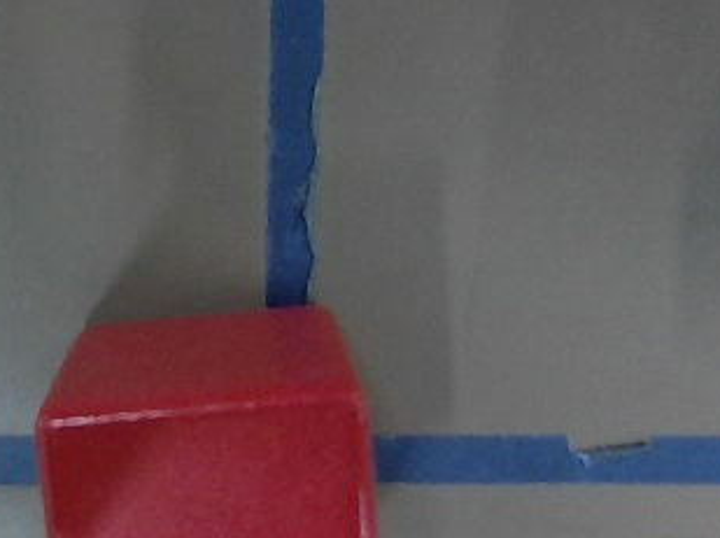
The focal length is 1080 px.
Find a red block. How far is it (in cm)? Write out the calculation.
Location: (208, 469)
Opposite edges: (48, 528), (373, 496)
Size in pixels = √((373 − 48)² + (528 − 496)²) = 327 px
Real size ≈ 4.9 cm
Depth = focal length × real size ÷ size in pixels = 1080 × 4.9 ÷ 327 = 16.2 cm
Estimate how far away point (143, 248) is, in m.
0.205
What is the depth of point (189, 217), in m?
0.204
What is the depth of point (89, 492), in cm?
16.1
